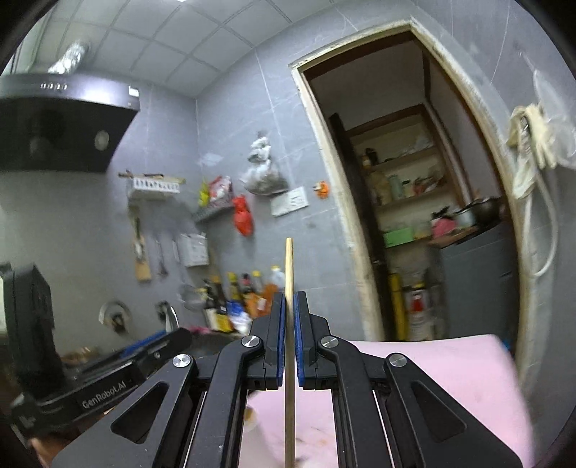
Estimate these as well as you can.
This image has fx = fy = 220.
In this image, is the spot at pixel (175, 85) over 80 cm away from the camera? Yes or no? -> Yes
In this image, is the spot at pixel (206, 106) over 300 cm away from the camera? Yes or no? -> No
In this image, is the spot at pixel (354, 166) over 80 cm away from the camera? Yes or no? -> Yes
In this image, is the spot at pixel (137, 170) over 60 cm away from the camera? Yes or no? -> Yes
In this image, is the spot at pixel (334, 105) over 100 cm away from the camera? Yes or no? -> Yes
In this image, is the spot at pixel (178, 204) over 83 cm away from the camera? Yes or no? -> Yes
